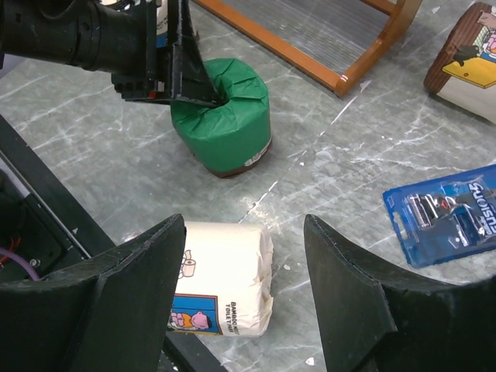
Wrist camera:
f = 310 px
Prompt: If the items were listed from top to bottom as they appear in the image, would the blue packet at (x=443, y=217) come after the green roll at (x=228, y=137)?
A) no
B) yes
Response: B

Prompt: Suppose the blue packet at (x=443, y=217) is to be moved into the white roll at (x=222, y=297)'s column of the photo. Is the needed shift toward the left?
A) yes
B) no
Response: A

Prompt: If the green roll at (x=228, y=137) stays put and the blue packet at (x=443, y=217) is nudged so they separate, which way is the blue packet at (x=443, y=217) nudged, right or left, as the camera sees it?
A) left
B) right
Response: B

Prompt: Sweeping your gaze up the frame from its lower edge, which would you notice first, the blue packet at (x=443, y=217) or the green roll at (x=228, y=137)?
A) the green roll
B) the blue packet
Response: B

